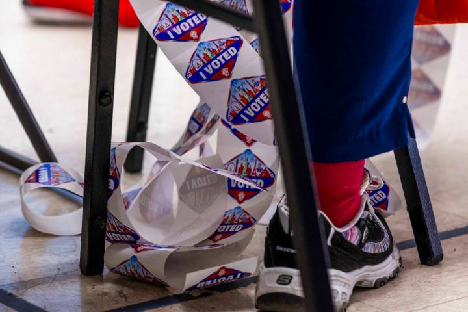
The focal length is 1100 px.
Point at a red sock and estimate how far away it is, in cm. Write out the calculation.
Location: (339, 190)
Edges: (338, 162), (340, 227)
Size in pixels = √((340 − 338)² + (227 − 162)²) = 65 px
Real size ≈ 8.1 cm
Distance = focal length × real size / size in pixels = 1100 × 8.1 / 65 = 137.1 cm
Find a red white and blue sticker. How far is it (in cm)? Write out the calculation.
Location: (220, 278)
Edges: (186, 289), (249, 273)
Size in pixels = √((249 − 186)² + (289 − 273)²) = 65 px
Real size ≈ 8.2 cm
Distance = focal length × real size / size in pixels = 1100 × 8.2 / 65 = 138.8 cm
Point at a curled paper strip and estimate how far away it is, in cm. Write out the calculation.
Location: (181, 221)
Edges: (107, 226), (263, 213)
Size in pixels = √((263 − 107)² + (226 − 213)²) = 157 px
Real size ≈ 21.4 cm
Distance = focal length × real size / size in pixels = 1100 × 21.4 / 157 = 149.9 cm
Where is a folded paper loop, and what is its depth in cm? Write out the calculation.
Location: (53, 181)
Edges: (43, 164), (62, 234)
Size in pixels = √((62 − 43)² + (234 − 164)²) = 73 px
Real size ≈ 10.6 cm
Distance = focal length × real size / size in pixels = 1100 × 10.6 / 73 = 159.7 cm
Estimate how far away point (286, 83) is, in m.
1.15
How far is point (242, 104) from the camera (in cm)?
149.5
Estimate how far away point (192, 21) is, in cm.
148.8
